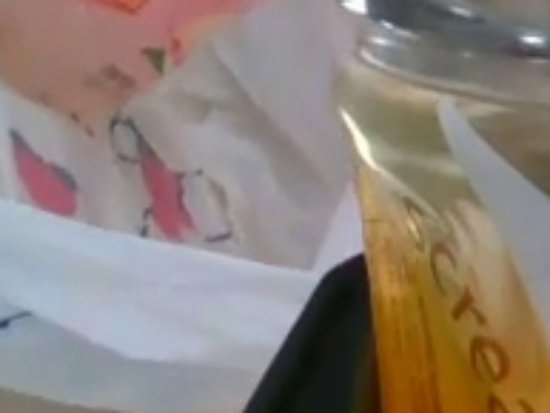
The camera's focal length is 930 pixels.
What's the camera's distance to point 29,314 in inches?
Maybe 9.7 inches.

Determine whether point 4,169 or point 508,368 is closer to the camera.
Point 508,368 is nearer the lens.

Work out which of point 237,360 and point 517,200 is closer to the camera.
Pretty sure it's point 517,200.

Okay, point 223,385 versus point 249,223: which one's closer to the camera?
Point 223,385 is closer to the camera.

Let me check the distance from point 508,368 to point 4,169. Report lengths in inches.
The distance is about 11.0 inches.

